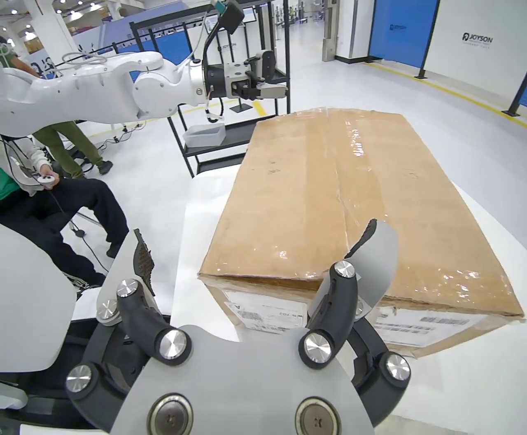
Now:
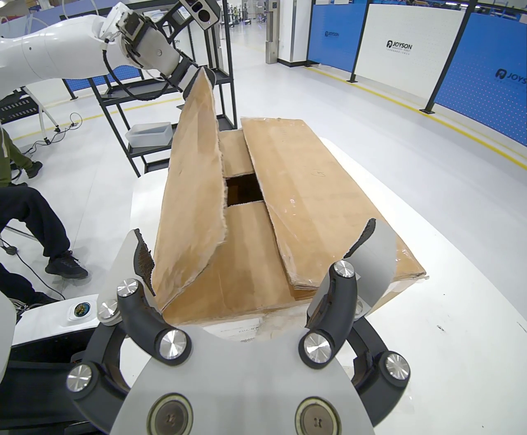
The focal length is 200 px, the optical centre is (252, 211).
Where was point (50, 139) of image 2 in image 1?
[119, 137]
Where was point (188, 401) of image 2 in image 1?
on the gripper
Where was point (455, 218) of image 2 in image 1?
out of view
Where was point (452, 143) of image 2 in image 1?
out of view
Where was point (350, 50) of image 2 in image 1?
[418, 44]
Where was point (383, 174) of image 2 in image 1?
[457, 185]
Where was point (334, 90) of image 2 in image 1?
[399, 88]
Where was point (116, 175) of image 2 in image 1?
[173, 172]
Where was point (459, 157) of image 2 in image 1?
out of view
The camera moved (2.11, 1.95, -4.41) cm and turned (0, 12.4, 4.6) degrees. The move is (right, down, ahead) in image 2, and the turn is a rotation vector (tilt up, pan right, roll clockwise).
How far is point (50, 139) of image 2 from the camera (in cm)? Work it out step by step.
Match in image 1: (119, 137)
Lens distortion: too large to triangulate
Depth ≈ 228.5 cm
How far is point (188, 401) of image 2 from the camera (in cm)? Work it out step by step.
Match in image 1: it moves with the camera, so can't triangulate
Depth ≈ 5.0 cm
